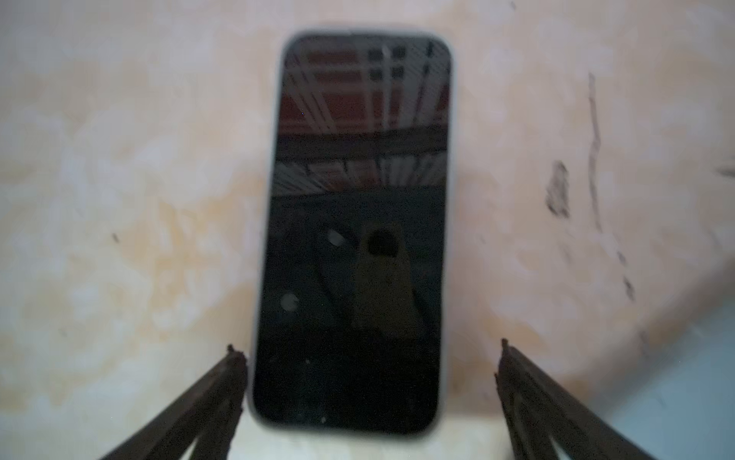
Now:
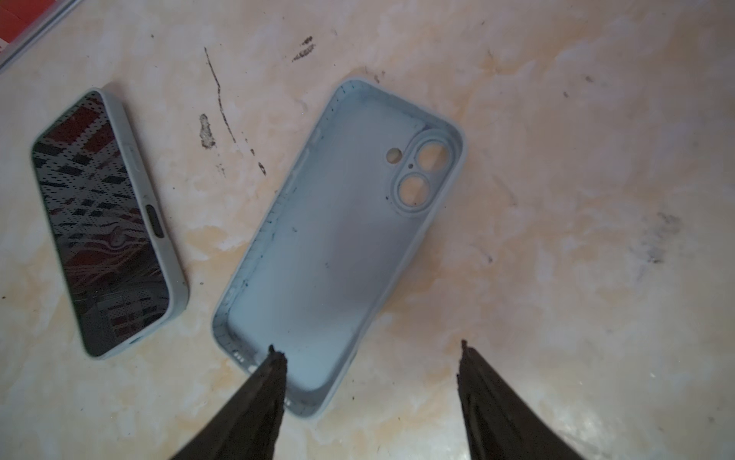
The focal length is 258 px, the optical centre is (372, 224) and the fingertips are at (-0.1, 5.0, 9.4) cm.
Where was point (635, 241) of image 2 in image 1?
out of view
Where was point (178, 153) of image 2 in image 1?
[504, 193]
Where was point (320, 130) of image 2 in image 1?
out of view
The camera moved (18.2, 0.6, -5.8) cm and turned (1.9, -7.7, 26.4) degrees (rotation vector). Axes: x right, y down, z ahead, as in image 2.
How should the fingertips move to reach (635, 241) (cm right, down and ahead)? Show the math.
Same point in image 1: out of view, so can't triangulate
Estimated depth ≈ 10.7 cm
Right of the camera = (x − centre x) × depth ÷ focal length = (635 − 372) × 10.7 ÷ 258 = 10.9 cm
Down from the camera = (y − centre y) × depth ÷ focal length = (241 − 224) × 10.7 ÷ 258 = 0.7 cm
Offset = (right, down, depth) − fingertips = (10.9, 0.7, 10.7) − (-0.1, 5.0, 9.4) = (11.0, -4.3, 1.3) cm
Is that point where the fingertips would close? no
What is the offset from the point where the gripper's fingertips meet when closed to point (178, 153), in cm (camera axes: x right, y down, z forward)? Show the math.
Same point in image 1: (504, 193)
Lens distortion: small
Corrected for the turn = (504, 193) rotated by (-1.9, 7.7, -26.4) degrees = (520, 132)
Disparity in x = 520 − 178 = 342 px
Pixels from centre = 520 − 372 = 148 px
Depth = (focal length × move right − pixels from centre × move ahead) ÷ disparity = (258 × 18.2 − 148 × (-5.8)) ÷ 342 = (4695.6 − (-858.4)) ÷ 342 = 5554 ÷ 342 = 16.2 cm
Right of the camera ≈ -12.3 cm
Down from the camera ≈ -4.2 cm
Offset = (right, down, depth) − fingertips = (-12.3, -4.2, 16.2) − (-0.1, 5.0, 9.4) = (-12.2, -9.2, 6.8) cm
Is that point where the fingertips would close? no
